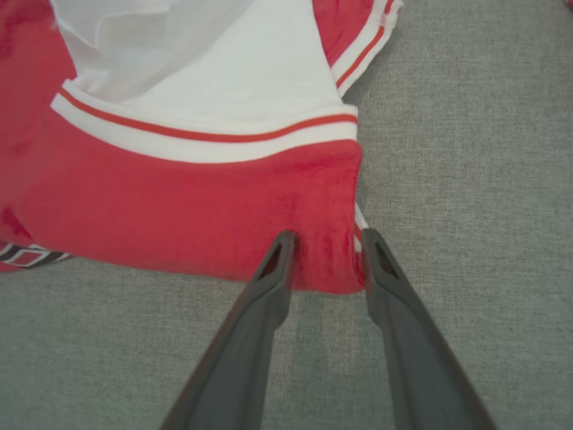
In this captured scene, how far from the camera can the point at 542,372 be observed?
0.356 ft

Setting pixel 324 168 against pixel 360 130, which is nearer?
pixel 324 168

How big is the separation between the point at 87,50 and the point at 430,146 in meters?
0.165

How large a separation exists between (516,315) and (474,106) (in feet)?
0.317

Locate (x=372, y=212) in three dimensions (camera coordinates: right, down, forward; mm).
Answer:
(39, -1, 133)

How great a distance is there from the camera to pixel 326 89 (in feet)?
0.445

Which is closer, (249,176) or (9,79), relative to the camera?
(249,176)

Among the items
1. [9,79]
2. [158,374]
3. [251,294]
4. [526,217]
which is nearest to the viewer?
[251,294]

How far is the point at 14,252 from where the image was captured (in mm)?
157

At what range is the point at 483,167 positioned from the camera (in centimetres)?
12.6

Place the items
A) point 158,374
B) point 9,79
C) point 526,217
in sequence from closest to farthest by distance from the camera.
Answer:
point 526,217
point 158,374
point 9,79

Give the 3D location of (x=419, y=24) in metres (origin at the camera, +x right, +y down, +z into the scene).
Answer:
(0.071, -0.102, 0.149)

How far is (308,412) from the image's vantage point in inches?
5.04

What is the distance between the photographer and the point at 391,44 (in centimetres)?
15.0

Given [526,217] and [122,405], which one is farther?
[122,405]

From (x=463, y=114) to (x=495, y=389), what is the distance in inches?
4.80

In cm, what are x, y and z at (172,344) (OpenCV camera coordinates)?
(-5.4, 6.2, 14.6)

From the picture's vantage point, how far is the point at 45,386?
163 mm

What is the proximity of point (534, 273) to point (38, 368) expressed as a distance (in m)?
0.249

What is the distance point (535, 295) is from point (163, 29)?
20.5 centimetres

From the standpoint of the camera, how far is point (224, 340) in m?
0.072

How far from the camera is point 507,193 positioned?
0.122m
